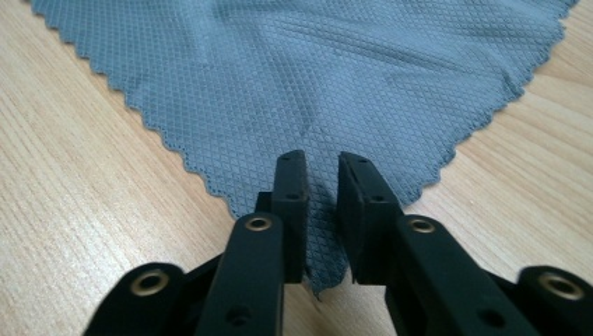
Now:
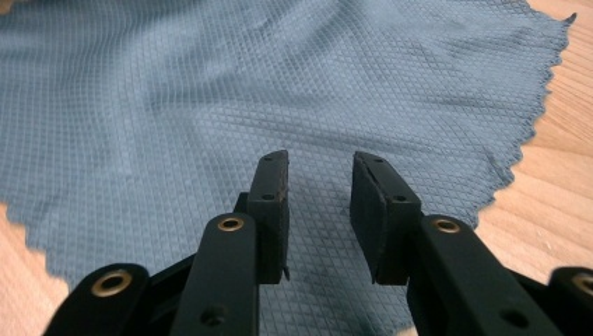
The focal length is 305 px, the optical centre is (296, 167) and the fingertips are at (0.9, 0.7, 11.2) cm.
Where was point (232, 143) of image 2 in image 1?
[292, 46]
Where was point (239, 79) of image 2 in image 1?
out of view
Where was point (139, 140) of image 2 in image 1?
[212, 37]
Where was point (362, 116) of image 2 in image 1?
[402, 37]
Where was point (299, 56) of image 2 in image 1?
out of view
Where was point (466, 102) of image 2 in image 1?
[490, 33]
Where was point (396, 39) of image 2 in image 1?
out of view
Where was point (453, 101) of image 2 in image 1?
[478, 33]
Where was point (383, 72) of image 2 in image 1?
[419, 4]
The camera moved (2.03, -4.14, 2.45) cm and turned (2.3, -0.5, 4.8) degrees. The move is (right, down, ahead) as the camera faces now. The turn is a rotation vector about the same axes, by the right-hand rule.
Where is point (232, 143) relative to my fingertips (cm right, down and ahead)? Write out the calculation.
In image 1: (292, 46)
Lens distortion: small
Without the rotation = (292, 46) rotated by (-2.3, 0.5, -4.8) degrees = (285, 61)
Shift in y = 61 − 143 = -82 px
Pixels from centre = 61 − 167 = -106 px
Depth = (focal length × move down − pixels from centre × move ahead) ÷ shift = (305 × (-4.14) − (-106) × 2.45) ÷ (-82) = (-1262.7 − (-259.7)) ÷ (-82) = -1003 ÷ (-82) = 12.2 cm
Right of the camera = (x − centre x) × depth ÷ focal length = (232 − 296) × 12.2 ÷ 305 = -2.6 cm
Down from the camera = (y − centre y) × depth ÷ focal length = (143 − 167) × 12.2 ÷ 305 = -1.0 cm
From the fingertips = (right, down, depth) − fingertips = (-2.6, -1.0, 12.2) − (0.9, 0.7, 11.2) = (-3.5, -1.7, 1.0) cm
Is that point where the fingertips would close? maybe
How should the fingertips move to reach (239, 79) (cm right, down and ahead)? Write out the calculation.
In image 1: out of view, so can't triangulate
Depth ≈ 13.8 cm
Right of the camera = (x − centre x) × depth ÷ focal length = (239 − 296) × 13.8 ÷ 305 = -2.6 cm
Down from the camera = (y − centre y) × depth ÷ focal length = (79 − 167) × 13.8 ÷ 305 = -4.0 cm
From the fingertips = (right, down, depth) − fingertips = (-2.6, -4.0, 13.8) − (0.9, 0.7, 11.2) = (-3.5, -4.7, 2.6) cm
Is that point where the fingertips would close? no
